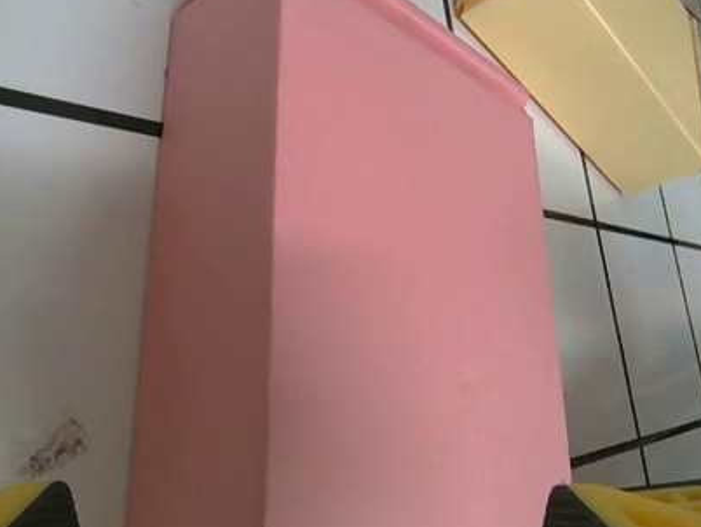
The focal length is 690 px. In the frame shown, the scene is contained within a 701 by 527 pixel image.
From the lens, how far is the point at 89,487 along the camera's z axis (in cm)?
12.9

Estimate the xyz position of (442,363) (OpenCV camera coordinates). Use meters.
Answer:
(0.020, 0.022, 0.151)

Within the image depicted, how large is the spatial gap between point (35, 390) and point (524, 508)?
0.363ft

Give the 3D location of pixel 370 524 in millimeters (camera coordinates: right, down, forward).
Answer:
(4, 47, 124)

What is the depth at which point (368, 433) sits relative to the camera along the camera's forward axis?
0.424 ft

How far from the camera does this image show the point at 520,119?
20.7cm

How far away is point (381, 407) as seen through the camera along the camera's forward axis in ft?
0.44

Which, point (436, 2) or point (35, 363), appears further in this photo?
point (436, 2)

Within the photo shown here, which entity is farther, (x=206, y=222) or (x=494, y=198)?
(x=494, y=198)

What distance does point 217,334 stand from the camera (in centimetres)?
12.7

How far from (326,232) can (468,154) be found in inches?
2.41

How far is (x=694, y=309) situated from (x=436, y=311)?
0.31 metres

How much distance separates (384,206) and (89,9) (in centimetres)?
8.1

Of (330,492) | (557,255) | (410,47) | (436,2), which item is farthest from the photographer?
(557,255)

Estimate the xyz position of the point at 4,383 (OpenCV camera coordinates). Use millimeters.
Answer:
(-64, 22, 122)

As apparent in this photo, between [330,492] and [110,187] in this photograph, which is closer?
[330,492]

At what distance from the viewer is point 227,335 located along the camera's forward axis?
0.12m

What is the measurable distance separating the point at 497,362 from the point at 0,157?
11.9 centimetres

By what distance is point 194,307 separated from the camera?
134 millimetres

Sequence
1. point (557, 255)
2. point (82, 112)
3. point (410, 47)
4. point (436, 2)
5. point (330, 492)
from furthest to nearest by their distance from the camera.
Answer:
point (557, 255), point (436, 2), point (410, 47), point (82, 112), point (330, 492)

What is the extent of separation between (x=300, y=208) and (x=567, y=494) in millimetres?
67

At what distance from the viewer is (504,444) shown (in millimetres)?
162

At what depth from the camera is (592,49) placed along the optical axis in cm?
28.3
